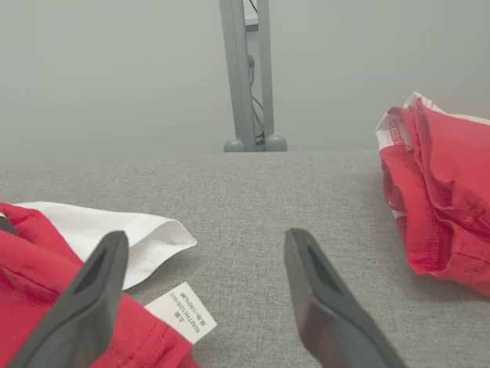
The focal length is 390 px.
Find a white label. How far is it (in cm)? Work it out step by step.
Pixel: (178, 308)
Opposite edges: (165, 294), (200, 338)
Size in pixels = sqrt((200 - 165)**2 + (338 - 294)**2) = 56 px
True size ~ 2.4 cm
Depth = focal length * true size / size in pixels = 390 * 2.4 / 56 = 16.7 cm
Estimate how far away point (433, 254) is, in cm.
19.8
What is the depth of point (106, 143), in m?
0.79
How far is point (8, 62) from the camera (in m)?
0.73
